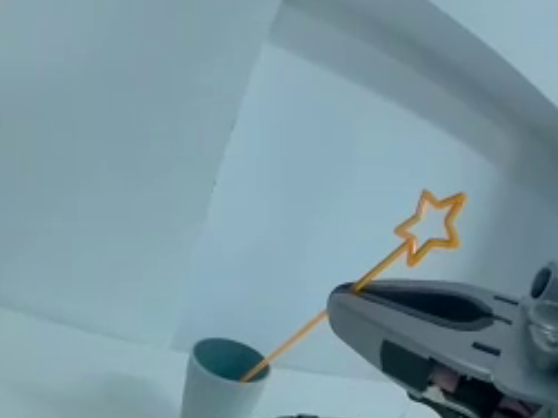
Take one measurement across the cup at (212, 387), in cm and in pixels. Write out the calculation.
Physical span ≈ 6.8 cm
Endpoints: (184, 383), (259, 396)
Span in the image = √((259 - 184)² + (396 - 383)²) = 76 px
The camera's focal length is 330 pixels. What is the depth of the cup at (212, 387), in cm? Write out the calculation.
Distance = focal length · physical span / span in the image = 330 · 6.8 / 76 = 29.5 cm
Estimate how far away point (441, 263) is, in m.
0.800
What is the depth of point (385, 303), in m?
0.175
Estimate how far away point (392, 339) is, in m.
0.157
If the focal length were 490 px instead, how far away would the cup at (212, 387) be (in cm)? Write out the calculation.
Distance = focal length · physical span / span in the image = 490 · 6.8 / 76 = 43.8 cm
